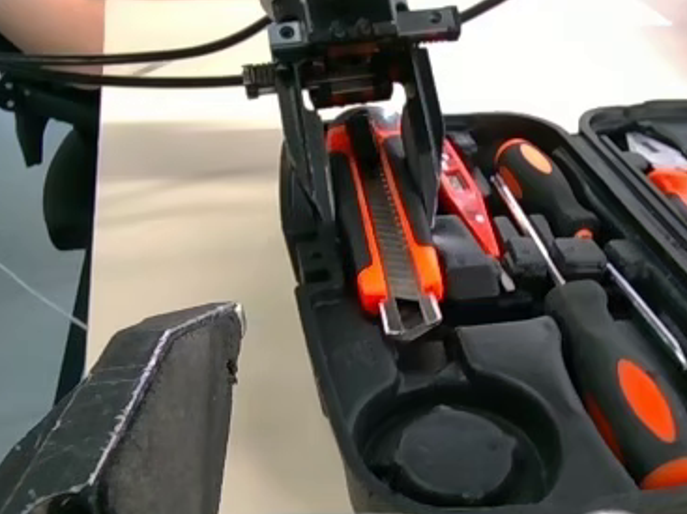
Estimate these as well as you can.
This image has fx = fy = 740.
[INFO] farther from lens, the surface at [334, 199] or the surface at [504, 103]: The surface at [504, 103]
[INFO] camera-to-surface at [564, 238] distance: 0.300 meters
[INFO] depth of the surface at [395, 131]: 0.319 meters
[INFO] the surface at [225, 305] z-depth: 0.099 meters
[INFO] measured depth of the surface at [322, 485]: 0.220 meters
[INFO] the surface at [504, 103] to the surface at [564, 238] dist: 0.196 meters
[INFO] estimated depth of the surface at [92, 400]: 0.068 meters
